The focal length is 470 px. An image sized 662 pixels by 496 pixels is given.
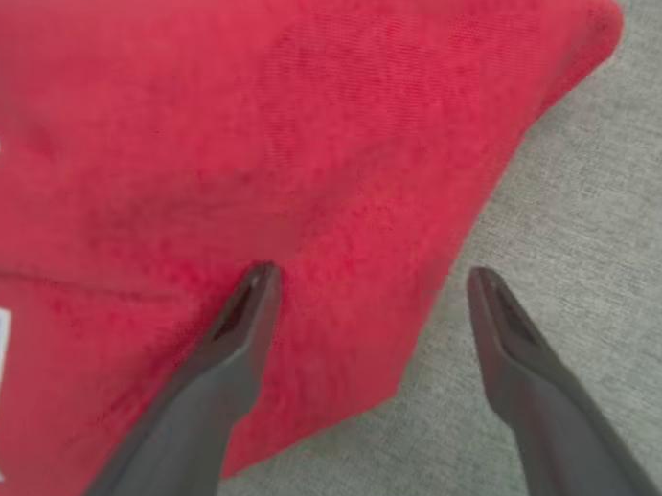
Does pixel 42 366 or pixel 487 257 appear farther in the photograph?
pixel 487 257

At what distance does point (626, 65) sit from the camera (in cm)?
14.1

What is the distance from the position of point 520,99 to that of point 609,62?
0.070 meters

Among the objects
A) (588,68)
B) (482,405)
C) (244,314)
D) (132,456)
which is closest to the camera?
(132,456)

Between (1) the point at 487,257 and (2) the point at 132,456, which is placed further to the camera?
(1) the point at 487,257

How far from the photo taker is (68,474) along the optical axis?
0.345 feet

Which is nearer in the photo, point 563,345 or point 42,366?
point 42,366

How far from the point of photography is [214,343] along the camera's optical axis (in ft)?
0.274

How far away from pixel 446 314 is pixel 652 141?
0.081 meters

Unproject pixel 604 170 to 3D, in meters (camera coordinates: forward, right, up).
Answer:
(0.135, 0.082, 0.023)

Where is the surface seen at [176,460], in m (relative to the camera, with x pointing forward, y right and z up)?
(0.065, -0.021, -0.029)

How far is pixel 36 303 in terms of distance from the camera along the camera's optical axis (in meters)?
0.097

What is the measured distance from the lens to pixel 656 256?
0.421 feet

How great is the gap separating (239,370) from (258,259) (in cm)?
2.9

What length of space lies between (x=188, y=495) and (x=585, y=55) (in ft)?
0.389

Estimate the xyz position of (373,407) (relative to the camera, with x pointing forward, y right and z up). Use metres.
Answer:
(0.137, 0.012, -0.046)

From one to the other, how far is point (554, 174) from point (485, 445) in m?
0.081

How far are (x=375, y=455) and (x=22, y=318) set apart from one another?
9.6 cm

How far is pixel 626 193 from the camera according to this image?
0.133m

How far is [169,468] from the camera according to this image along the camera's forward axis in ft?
0.209

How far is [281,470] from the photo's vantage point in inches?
5.60

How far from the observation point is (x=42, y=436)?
0.333ft

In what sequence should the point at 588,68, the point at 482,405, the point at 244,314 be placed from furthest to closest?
the point at 482,405
the point at 588,68
the point at 244,314
